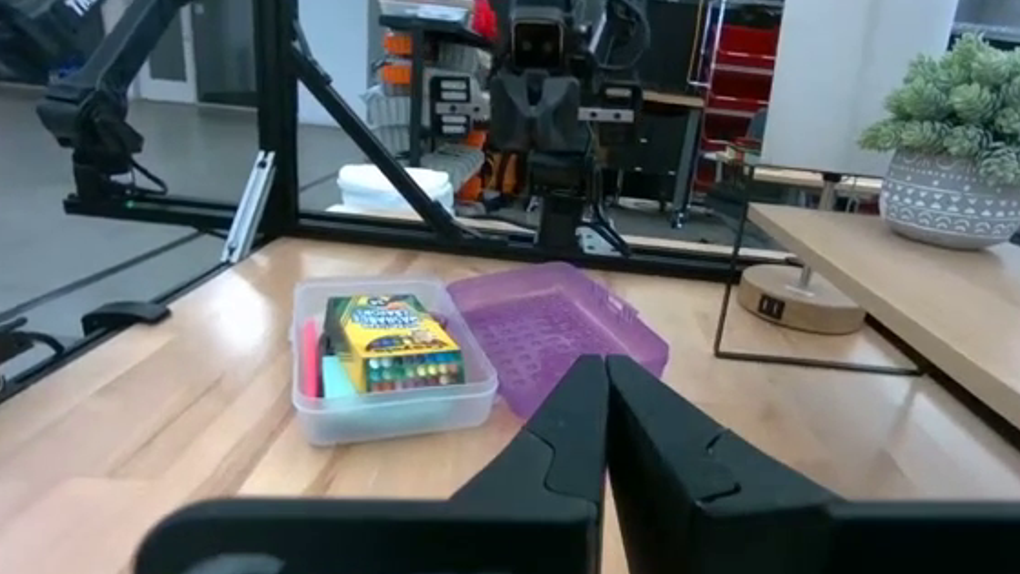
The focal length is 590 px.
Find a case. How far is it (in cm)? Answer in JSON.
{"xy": [396, 399], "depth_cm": 37.0}
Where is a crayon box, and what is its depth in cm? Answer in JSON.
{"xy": [392, 341], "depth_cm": 41.0}
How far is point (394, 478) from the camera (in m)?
0.34
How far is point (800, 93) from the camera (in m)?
0.58
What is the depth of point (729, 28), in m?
4.00
